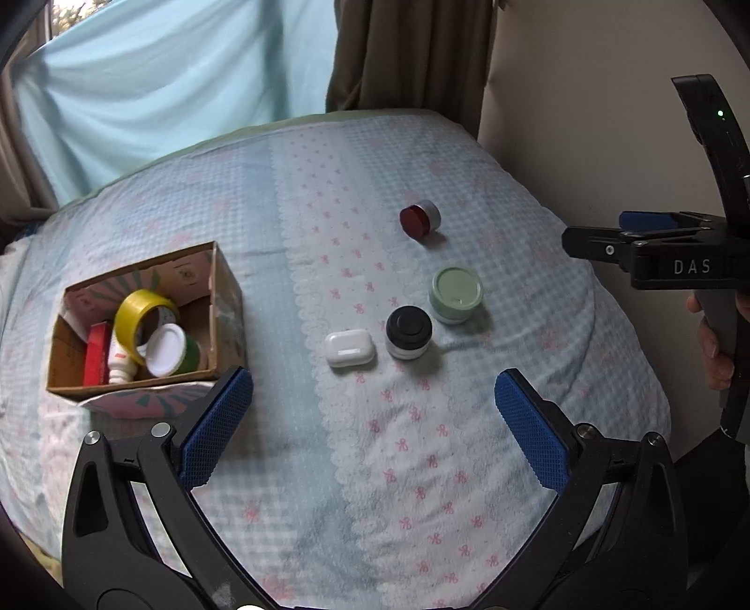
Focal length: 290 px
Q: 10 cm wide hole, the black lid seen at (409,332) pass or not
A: yes
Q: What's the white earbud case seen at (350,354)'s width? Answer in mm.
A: approx. 43 mm
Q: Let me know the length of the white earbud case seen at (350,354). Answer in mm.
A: approx. 63 mm
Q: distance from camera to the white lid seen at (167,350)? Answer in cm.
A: approx. 27.0 cm
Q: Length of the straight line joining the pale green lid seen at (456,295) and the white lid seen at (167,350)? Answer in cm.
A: approx. 35.9 cm
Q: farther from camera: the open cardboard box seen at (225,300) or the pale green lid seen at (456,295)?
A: the pale green lid
